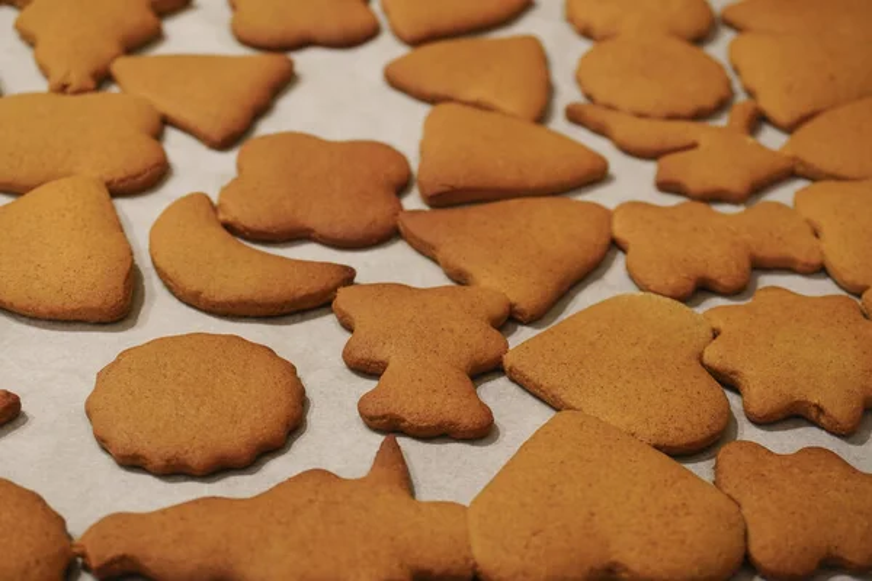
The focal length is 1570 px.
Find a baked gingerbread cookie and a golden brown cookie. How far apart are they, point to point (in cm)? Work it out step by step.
Baked gingerbread cookie: at (628, 369), depth ≈ 45.7 cm
Golden brown cookie: at (695, 151), depth ≈ 53.9 cm
Gap across the image ≈ 7.8 cm
Depth gap = 53.9 - 45.7 = 8.2 cm
Total distance = √(gap across the image² + depth gap²) = √(7.8² + 8.2²) = 11.3 cm
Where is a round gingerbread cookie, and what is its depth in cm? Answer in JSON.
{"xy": [194, 403], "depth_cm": 43.9}
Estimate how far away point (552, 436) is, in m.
0.44
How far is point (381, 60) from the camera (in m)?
0.58
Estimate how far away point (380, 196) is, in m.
0.51
